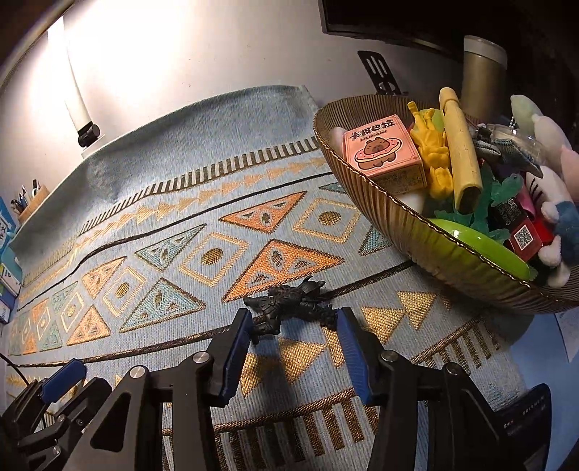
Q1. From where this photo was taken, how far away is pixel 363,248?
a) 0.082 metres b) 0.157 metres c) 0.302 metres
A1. b

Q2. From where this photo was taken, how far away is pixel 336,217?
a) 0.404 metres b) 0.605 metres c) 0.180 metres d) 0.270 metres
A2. c

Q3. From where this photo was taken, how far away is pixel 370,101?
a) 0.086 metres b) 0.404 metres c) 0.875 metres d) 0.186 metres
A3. d

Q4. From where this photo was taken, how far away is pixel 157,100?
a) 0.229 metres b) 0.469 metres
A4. a

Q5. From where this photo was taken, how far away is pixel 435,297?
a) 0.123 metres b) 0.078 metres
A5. a

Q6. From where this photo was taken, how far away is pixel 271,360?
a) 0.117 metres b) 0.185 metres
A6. a

